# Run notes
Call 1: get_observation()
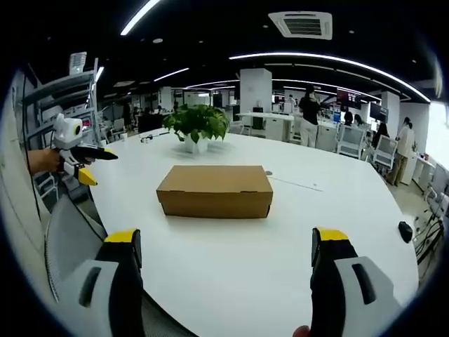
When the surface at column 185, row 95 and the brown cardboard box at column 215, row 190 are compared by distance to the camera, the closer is the brown cardboard box at column 215, row 190.
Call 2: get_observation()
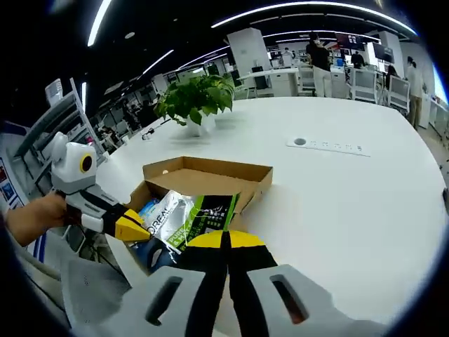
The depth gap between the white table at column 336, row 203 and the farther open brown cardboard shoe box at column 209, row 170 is 18.0cm.
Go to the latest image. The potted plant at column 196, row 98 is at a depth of 56.8cm.
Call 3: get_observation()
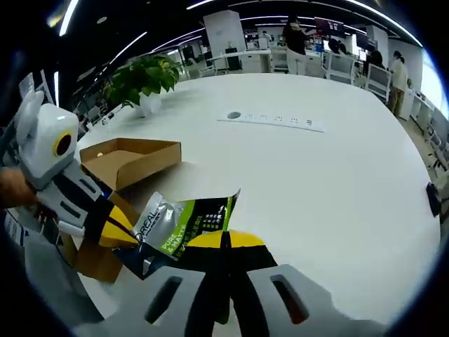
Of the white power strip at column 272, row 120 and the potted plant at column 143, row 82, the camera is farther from the potted plant.
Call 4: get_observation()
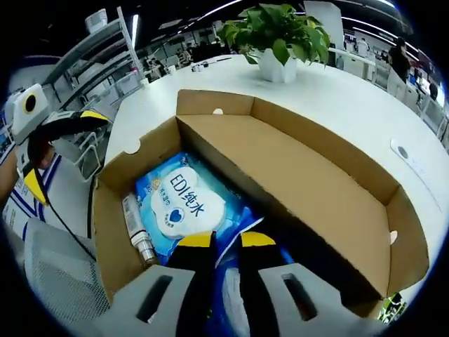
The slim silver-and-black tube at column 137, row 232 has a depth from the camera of 14.8cm.
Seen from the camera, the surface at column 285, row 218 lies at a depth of 8.5cm.
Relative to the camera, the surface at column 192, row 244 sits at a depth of 8.4cm.
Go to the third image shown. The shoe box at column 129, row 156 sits 33.3cm from the camera.
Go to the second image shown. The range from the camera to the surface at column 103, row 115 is 444.5cm.
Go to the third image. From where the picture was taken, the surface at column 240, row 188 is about 23.5cm away.
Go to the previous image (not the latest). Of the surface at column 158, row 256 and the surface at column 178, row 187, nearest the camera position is the surface at column 158, row 256.
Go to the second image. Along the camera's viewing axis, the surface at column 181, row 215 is 17.2cm out.
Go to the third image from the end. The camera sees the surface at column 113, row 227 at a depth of 13.3cm.
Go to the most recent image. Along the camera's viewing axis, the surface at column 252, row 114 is 27.2cm out.
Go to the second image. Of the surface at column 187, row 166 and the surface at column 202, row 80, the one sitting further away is the surface at column 202, row 80.
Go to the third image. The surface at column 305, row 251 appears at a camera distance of 14.6cm.
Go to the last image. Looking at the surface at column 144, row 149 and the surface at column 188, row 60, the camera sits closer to the surface at column 144, row 149.
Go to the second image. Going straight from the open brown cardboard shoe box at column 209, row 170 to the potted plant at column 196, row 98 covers 34.0cm.
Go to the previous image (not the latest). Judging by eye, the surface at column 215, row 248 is 8.0cm from the camera.
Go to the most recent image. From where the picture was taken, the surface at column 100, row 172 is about 15.6cm away.
